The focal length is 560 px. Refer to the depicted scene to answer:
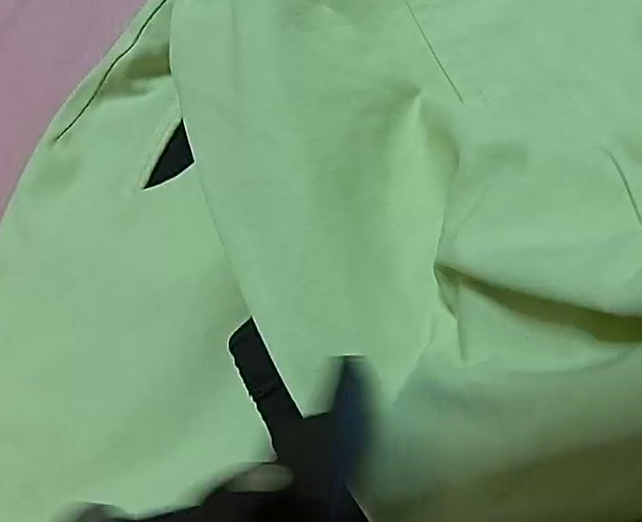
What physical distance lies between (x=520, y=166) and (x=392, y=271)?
0.033m

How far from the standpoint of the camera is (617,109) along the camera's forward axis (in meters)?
0.099

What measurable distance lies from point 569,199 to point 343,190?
4.6cm

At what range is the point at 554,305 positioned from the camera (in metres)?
0.090

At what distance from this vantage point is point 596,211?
94mm

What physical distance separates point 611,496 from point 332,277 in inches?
2.56

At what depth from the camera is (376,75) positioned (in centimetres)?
12.7

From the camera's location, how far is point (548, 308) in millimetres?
90

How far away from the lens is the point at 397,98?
0.403 feet

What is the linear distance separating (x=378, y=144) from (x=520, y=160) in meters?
0.032

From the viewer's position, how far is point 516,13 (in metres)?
0.117

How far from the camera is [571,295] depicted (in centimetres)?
8.7

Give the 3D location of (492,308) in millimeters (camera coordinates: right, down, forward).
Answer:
(30, 9, 95)

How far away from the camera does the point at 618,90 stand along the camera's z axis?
3.96 inches

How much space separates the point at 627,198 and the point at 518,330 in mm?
34

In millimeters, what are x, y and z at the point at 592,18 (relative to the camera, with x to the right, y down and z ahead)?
(60, -56, 107)

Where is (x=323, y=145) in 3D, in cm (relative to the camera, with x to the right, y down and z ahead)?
(0.0, -2.5, 12.0)
